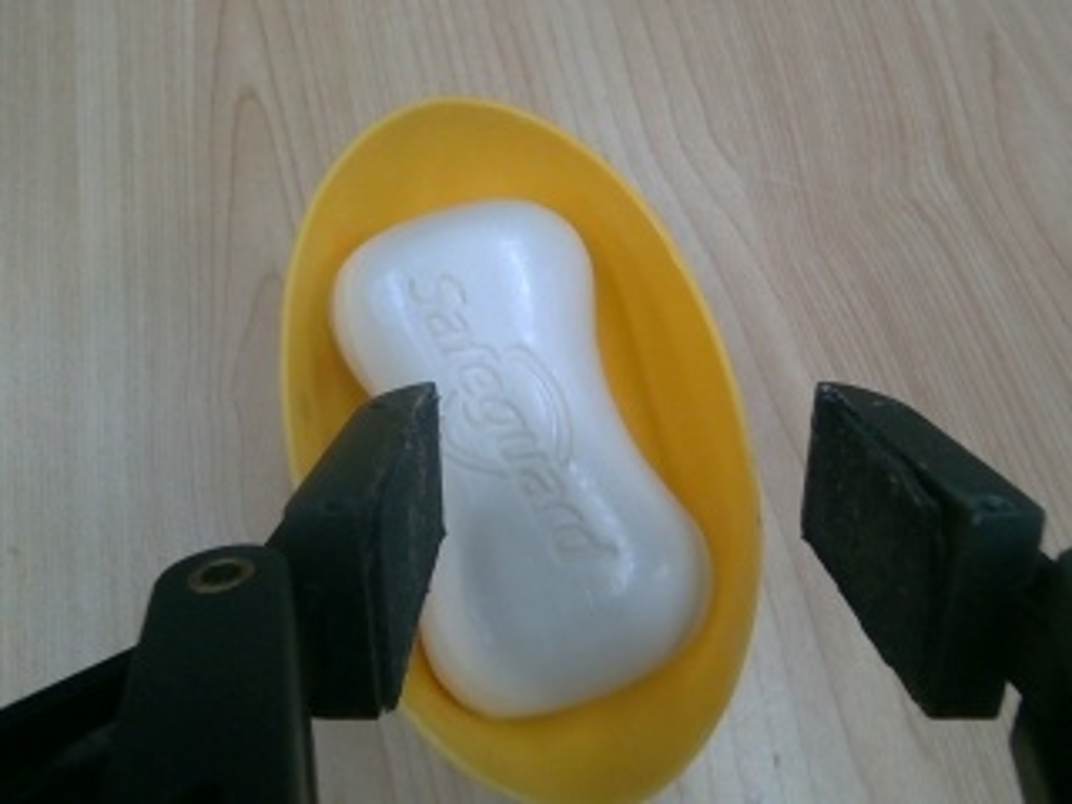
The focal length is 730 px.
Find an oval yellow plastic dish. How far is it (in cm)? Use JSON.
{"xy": [453, 152], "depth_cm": 14.1}
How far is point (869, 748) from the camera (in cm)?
15.6
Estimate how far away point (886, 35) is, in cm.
22.0
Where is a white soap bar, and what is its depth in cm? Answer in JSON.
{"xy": [571, 577], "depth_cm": 11.6}
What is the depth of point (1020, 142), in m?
0.210
